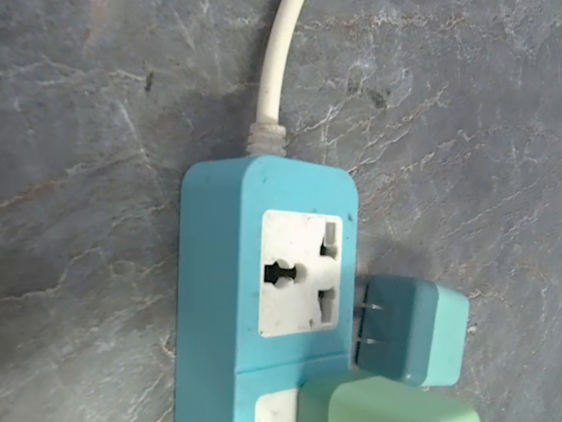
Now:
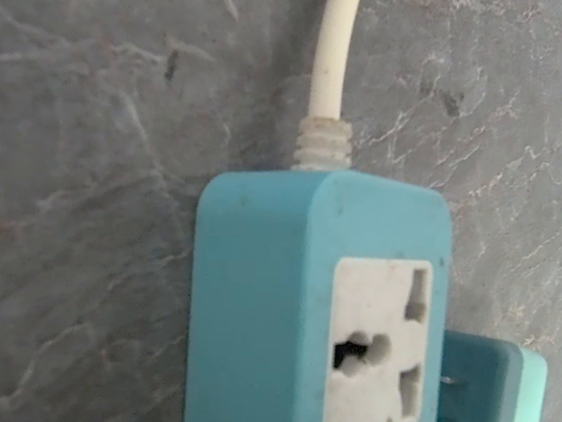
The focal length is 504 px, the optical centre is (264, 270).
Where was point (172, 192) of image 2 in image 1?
[152, 165]
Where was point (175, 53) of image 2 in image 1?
[151, 74]
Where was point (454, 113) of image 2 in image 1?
[382, 106]
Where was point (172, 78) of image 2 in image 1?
[149, 90]
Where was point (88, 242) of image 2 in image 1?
[98, 195]
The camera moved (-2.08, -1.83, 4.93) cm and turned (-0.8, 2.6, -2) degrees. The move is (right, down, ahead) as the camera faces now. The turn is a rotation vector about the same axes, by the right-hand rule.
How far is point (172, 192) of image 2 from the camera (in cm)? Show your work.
In image 1: (152, 165)
Lens distortion: small, but non-square pixels can throw off triangulation
Depth ~ 9.9 cm
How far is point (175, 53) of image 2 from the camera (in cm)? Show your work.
In image 1: (151, 74)
Lens distortion: small, but non-square pixels can throw off triangulation
Depth ~ 9.6 cm
